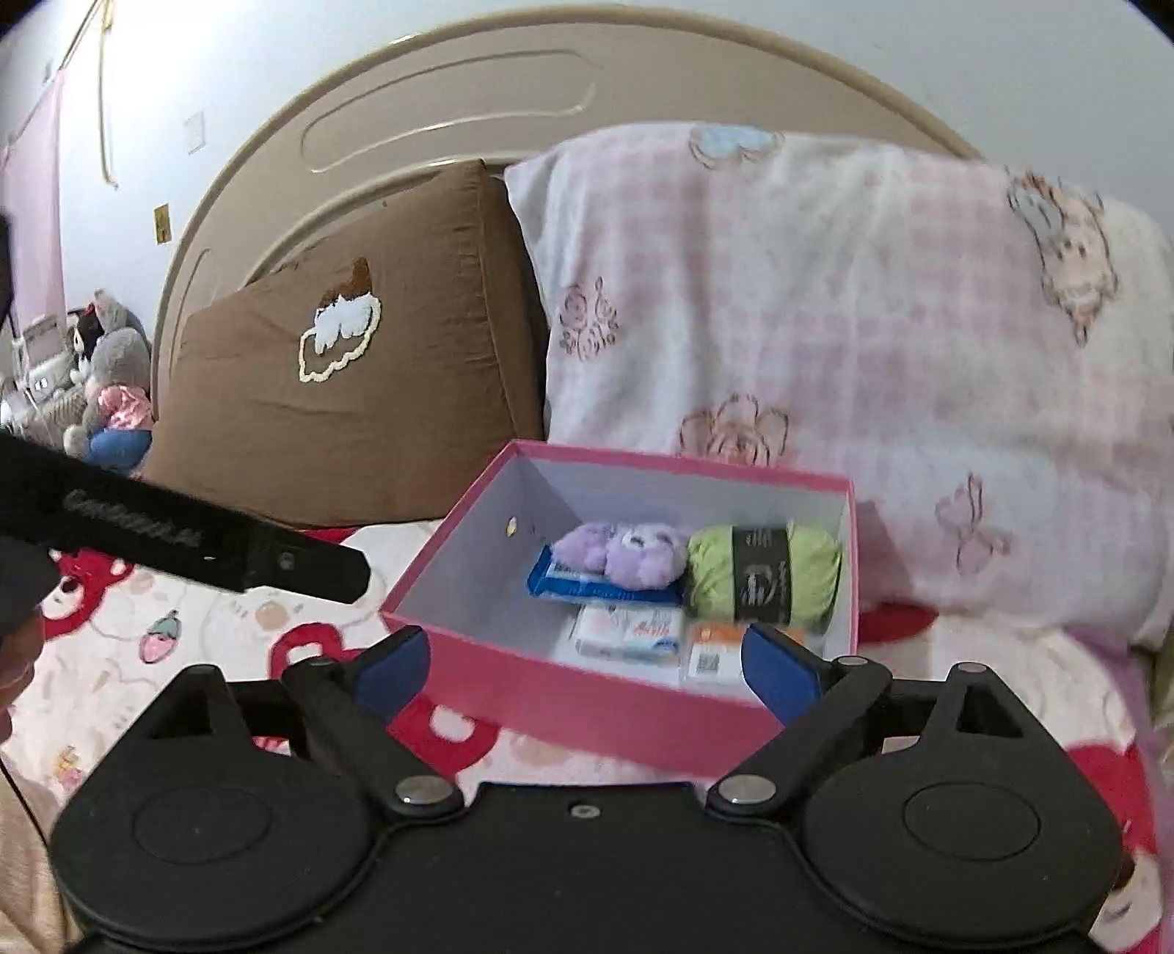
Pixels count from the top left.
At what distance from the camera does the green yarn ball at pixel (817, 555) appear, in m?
Approximately 0.36 m
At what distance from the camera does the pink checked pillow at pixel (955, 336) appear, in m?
Approximately 0.32 m
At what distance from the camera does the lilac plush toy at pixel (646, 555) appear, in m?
Approximately 0.38 m
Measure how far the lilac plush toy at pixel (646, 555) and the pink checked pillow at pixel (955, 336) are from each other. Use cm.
Approximately 29 cm
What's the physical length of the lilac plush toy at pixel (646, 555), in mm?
Approximately 102 mm
